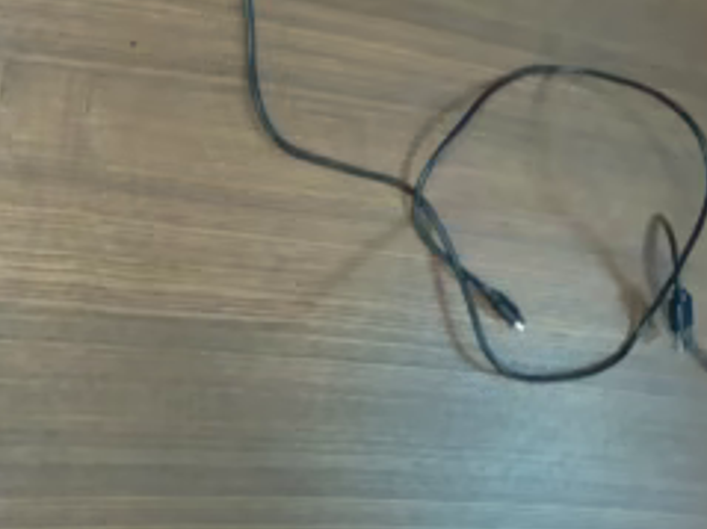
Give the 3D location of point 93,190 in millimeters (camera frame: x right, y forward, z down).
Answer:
(-113, 411, -32)

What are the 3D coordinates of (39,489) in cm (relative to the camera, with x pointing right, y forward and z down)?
(-13.2, 39.5, 9.4)

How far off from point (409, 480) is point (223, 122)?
0.194 meters

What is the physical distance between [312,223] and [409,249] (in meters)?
0.053

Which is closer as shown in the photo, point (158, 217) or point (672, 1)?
point (158, 217)

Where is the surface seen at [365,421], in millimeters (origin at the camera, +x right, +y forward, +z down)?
(5, 463, 75)

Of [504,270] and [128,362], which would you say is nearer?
[128,362]

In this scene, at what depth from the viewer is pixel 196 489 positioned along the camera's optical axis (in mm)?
425

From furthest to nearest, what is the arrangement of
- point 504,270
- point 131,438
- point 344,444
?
point 504,270
point 344,444
point 131,438

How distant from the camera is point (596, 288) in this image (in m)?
0.526

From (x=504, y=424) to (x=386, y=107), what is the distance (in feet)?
0.563

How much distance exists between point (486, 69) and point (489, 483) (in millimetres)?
212

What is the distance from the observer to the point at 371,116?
471 millimetres

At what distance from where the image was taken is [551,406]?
1.674 feet

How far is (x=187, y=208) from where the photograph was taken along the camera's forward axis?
429 millimetres

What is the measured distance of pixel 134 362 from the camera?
0.415 m

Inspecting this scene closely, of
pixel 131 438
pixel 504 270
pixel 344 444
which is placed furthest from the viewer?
pixel 504 270

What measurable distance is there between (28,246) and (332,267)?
0.141 meters

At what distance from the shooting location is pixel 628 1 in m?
0.544

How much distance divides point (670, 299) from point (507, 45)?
170mm

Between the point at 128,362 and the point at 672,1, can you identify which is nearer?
the point at 128,362

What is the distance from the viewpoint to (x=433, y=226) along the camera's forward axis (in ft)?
1.587

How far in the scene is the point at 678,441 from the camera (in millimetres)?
546
